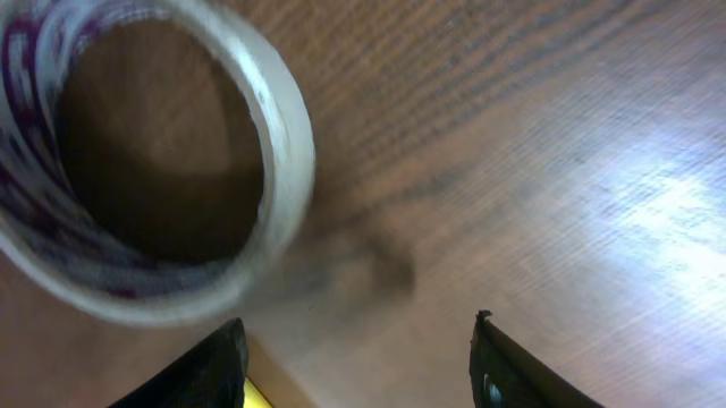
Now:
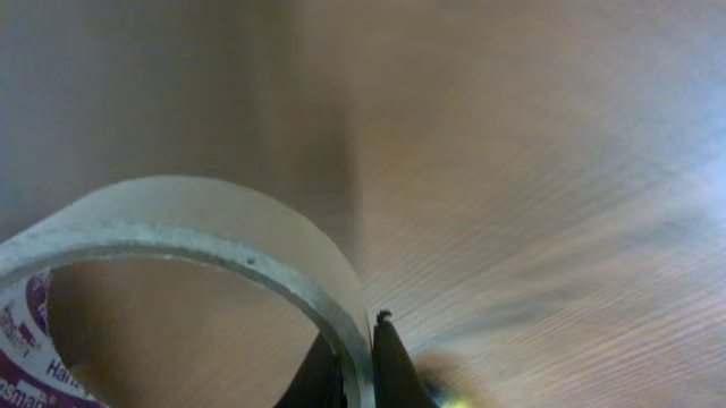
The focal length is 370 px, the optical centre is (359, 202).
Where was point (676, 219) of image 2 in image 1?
[440, 180]
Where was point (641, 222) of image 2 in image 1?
[413, 183]
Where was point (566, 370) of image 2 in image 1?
[357, 342]
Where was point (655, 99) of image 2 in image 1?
[416, 60]
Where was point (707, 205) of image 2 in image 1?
[462, 167]
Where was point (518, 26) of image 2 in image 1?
out of view
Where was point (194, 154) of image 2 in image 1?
out of view
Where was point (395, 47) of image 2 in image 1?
out of view
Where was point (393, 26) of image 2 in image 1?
out of view
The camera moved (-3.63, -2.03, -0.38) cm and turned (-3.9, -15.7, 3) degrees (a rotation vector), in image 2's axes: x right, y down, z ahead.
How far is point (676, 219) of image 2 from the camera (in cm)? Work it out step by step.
Match in image 1: (440, 180)
Lens distortion: small
Corrected for the turn = (440, 180) rotated by (3.9, 15.7, -3) degrees = (555, 143)
Disparity in x = 555 - 676 = -121 px
Pixels from centre = 555 - 359 = 196 px
Depth = (focal length * move right - pixels from centre * move ahead) / disparity = (370 * (-3.63) - 196 * (-0.38)) / (-121) = (-1343.1 - (-74.48)) / (-121) = -1268.62 / (-121) = 10.5 cm
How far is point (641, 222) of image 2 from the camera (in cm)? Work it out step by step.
Match in image 1: (413, 183)
Lens distortion: small
Corrected for the turn = (413, 183) rotated by (3.9, 15.7, -3) degrees = (523, 149)
Disparity in x = 523 - 641 = -118 px
Pixels from centre = 523 - 359 = 164 px
Depth = (focal length * move right - pixels from centre * move ahead) / disparity = (370 * (-3.63) - 164 * (-0.38)) / (-118) = (-1343.1 - (-62.32)) / (-118) = -1280.78 / (-118) = 10.9 cm
